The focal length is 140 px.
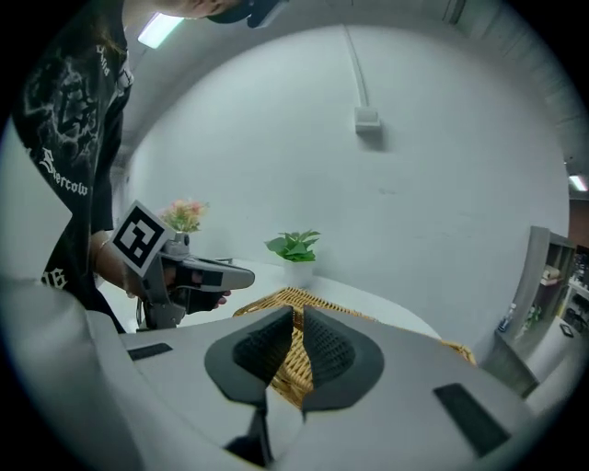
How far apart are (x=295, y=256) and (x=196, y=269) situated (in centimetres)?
25.5

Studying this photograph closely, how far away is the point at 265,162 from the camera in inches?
22.08

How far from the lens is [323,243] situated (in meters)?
0.534

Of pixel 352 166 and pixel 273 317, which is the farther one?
pixel 352 166

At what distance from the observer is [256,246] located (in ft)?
2.122

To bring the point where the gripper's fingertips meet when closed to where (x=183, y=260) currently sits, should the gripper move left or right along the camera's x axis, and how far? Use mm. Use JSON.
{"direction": "left", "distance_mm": 132}

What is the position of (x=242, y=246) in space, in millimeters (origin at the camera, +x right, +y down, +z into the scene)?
(-279, 51, 676)

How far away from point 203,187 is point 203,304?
31.23 inches

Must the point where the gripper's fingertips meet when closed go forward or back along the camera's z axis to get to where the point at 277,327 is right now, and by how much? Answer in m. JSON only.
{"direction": "back", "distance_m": 0.025}

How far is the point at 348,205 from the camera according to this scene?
482 millimetres

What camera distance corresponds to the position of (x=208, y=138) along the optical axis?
0.657 meters

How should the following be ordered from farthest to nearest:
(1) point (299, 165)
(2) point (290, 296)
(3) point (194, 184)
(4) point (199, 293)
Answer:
(3) point (194, 184), (1) point (299, 165), (2) point (290, 296), (4) point (199, 293)

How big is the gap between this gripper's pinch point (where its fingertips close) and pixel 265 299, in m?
0.132

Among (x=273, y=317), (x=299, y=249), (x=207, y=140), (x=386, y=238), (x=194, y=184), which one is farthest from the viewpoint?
(x=194, y=184)

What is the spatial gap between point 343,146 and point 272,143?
11.81 inches

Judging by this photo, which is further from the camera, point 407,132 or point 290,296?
point 407,132

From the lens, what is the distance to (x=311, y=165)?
1.643 ft

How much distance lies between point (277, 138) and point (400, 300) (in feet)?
2.777

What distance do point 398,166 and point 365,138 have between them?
15.3cm

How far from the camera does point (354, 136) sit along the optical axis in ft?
1.407

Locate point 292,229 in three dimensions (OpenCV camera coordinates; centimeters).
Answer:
(-2.2, -3.1, 57.1)

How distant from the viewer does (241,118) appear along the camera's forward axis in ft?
1.846

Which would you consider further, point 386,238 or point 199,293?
point 386,238

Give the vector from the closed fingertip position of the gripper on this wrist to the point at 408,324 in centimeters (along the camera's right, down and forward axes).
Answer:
(27.1, 15.6, 14.1)

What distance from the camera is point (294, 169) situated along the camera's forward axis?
20.73 inches

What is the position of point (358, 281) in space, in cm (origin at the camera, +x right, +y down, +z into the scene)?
(23.8, 17.3, 50.6)

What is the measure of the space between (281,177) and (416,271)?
65.5 cm
